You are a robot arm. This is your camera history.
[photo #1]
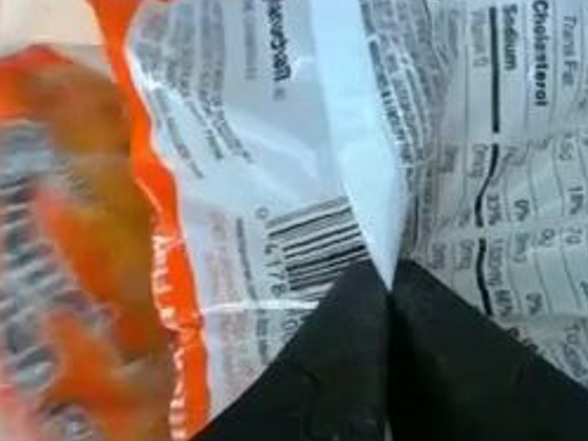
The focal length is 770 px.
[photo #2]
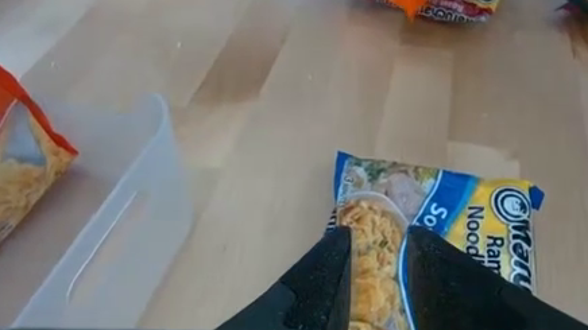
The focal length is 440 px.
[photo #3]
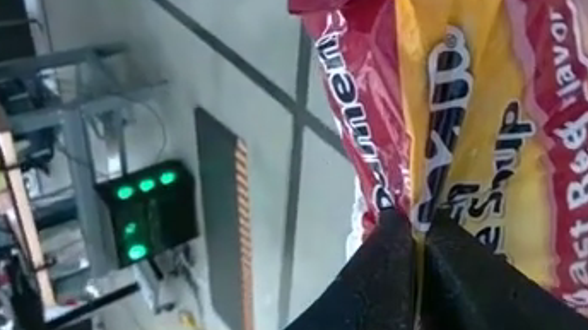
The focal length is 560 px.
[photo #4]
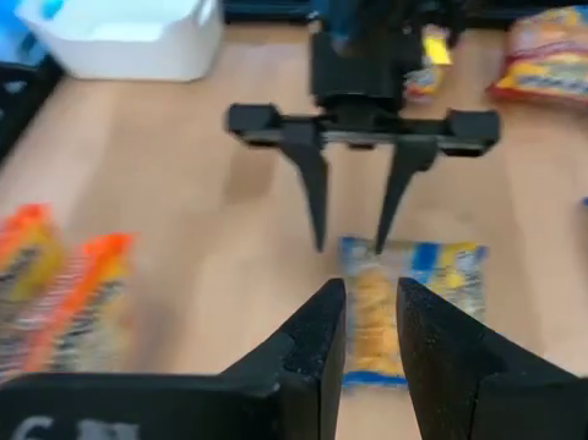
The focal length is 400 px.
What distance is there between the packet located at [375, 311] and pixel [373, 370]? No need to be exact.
4 cm.
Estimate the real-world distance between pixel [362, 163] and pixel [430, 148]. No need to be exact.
16 cm.
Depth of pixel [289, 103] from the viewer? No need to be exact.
46 cm.
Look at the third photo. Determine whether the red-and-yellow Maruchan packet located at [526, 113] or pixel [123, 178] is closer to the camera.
The red-and-yellow Maruchan packet located at [526, 113].
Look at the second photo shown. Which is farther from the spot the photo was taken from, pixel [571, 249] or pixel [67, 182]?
Pixel [67, 182].
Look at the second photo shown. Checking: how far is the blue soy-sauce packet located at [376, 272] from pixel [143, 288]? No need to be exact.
13 cm.
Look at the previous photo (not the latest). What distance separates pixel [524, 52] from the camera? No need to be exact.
10 cm.
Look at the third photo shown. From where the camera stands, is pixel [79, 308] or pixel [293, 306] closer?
Pixel [293, 306].
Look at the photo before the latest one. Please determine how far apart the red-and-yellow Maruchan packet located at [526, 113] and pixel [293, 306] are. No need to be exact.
256 cm.
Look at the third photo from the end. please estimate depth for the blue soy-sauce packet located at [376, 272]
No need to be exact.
21 cm.
